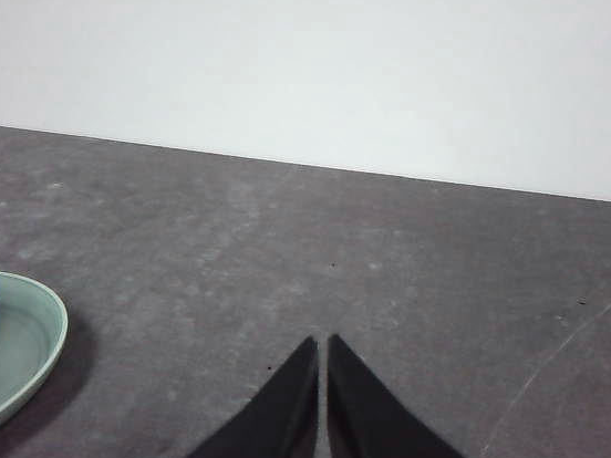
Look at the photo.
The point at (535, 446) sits 301 mm from the camera.
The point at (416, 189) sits 692 mm from the camera.
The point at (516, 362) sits 372 mm from the camera.
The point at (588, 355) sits 383 mm from the camera.
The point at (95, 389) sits 326 mm from the camera.
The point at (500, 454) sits 295 mm from the camera.
